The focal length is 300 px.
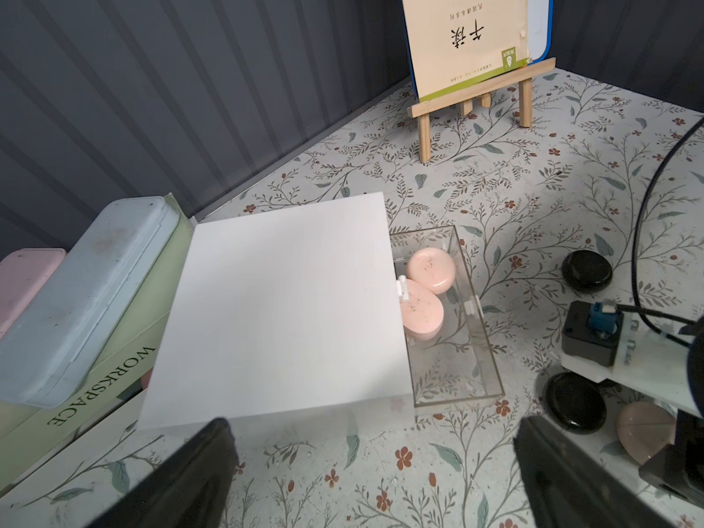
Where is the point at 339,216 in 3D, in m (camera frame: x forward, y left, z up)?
(0.242, 0.009, 0.036)

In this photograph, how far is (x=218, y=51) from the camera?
1.384ft

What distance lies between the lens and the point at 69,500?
12.16 inches

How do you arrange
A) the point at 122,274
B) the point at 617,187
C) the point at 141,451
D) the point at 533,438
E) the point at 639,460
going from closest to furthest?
the point at 533,438 → the point at 639,460 → the point at 122,274 → the point at 141,451 → the point at 617,187

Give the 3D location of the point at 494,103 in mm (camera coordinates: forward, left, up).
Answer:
(515, -258, 271)

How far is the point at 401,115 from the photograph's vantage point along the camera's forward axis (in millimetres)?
545

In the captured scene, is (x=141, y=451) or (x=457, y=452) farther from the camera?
(x=141, y=451)

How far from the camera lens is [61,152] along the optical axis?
386 mm

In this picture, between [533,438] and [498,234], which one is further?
[498,234]

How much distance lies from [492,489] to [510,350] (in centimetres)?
11.9

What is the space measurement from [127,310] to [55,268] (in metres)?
0.096

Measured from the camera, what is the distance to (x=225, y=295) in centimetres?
22.3

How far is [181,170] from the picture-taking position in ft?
1.577

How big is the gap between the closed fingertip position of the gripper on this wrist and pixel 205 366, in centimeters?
14.2

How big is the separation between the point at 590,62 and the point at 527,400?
2.058 feet

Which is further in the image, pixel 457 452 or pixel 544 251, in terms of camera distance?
pixel 544 251

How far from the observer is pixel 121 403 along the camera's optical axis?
32.7cm

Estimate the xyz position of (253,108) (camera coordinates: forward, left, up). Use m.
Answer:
(0.492, 0.156, 0.235)

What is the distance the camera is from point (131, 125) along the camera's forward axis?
0.411m

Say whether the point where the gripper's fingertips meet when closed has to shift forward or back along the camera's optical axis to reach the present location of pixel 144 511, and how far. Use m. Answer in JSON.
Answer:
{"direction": "back", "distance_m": 0.031}

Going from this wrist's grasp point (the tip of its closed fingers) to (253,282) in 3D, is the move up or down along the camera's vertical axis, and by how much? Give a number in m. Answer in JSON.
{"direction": "up", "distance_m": 0.038}

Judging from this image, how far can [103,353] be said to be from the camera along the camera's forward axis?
28.2 centimetres

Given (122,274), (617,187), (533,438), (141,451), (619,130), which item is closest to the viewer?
(533,438)

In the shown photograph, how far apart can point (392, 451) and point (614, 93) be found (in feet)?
2.074

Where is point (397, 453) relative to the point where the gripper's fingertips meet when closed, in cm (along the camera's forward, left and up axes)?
(17.8, -3.6, -11.4)

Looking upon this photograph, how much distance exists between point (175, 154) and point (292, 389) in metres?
0.426

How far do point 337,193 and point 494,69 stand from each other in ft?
0.898
